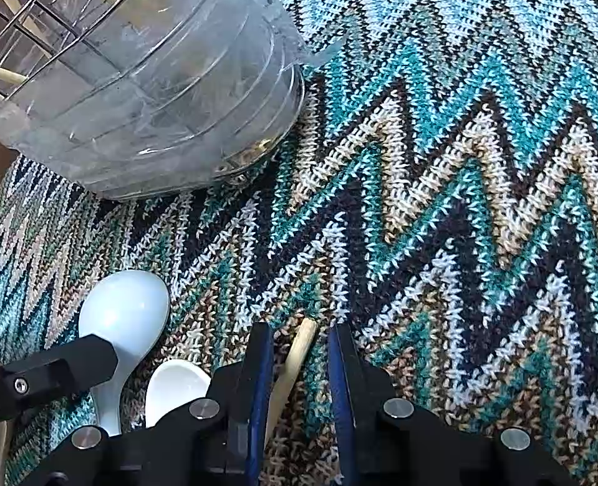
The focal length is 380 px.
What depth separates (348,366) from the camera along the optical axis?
0.099 m

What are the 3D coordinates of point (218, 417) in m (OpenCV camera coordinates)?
(-0.018, 0.040, 0.080)

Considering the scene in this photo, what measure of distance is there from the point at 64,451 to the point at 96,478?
0.010m

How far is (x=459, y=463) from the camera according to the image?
0.066 meters

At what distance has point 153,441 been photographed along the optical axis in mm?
68

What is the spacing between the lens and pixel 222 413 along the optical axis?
0.267 ft

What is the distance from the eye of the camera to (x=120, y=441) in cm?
7.2

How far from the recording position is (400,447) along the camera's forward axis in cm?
7.3

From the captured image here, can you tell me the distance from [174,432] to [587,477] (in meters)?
0.137

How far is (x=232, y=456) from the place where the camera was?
7.1 cm

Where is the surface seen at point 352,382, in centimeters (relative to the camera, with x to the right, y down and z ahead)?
(1.4, 3.5, 9.3)

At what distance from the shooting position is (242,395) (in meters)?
0.089

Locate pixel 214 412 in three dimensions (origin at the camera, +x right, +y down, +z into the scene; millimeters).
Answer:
(-19, 39, 81)

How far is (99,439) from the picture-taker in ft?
0.222
